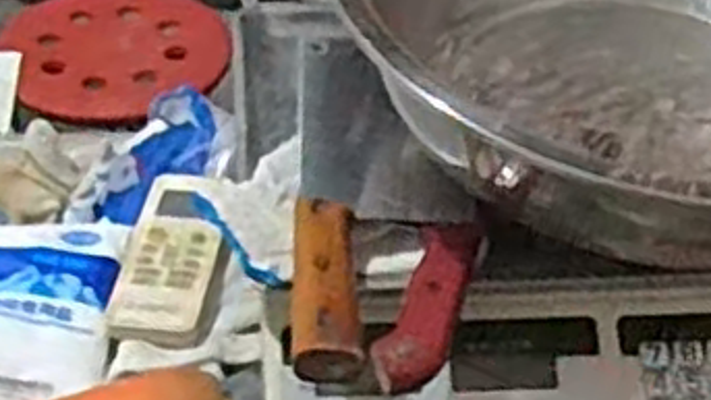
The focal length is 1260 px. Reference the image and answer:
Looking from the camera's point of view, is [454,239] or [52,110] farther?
[52,110]

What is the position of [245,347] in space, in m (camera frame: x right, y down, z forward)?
(-0.063, 0.085, 0.724)

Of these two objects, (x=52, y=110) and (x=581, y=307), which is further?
(x=52, y=110)

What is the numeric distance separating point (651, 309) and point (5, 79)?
0.57 meters

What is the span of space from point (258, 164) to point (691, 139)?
0.792 feet

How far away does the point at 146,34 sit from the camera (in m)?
1.64

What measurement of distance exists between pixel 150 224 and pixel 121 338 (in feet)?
0.28

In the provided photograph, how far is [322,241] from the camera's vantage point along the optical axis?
60.2 centimetres

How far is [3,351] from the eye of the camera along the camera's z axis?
68.5cm

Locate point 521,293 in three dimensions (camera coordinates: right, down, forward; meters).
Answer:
(0.087, 0.049, 0.669)

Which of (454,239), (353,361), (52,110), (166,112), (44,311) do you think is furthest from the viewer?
(52,110)

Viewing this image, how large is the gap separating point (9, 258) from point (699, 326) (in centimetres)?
39.3

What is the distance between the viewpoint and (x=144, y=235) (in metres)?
0.76

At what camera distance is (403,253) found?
65.7 centimetres

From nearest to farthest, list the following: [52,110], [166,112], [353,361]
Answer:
[353,361] → [166,112] → [52,110]

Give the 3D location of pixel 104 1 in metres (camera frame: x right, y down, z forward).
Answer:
(-0.337, -0.268, 1.669)

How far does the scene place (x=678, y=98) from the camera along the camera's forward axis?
73.3 cm

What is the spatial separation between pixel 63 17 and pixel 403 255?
3.477ft

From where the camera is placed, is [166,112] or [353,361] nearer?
[353,361]

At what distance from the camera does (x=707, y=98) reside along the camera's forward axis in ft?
2.41

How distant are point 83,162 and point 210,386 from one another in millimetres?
246

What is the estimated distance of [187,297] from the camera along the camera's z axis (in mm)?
721

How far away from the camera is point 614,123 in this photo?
28.15 inches
